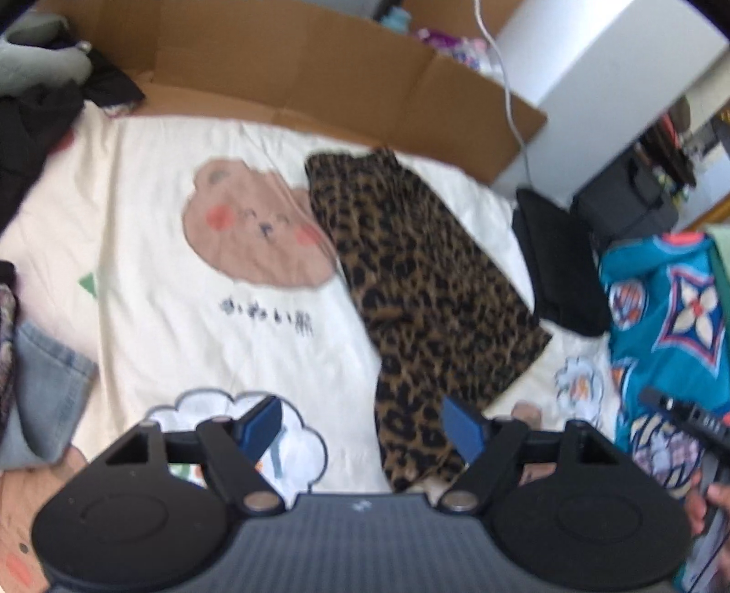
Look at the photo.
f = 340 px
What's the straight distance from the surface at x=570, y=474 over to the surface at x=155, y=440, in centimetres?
It's about 10.7 centimetres.
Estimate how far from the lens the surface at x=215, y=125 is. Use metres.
Approximately 0.413 metres.
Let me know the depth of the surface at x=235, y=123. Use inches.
16.9 inches from the camera.
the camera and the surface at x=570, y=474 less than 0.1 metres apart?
Yes.
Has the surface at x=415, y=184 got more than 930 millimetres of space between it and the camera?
No.
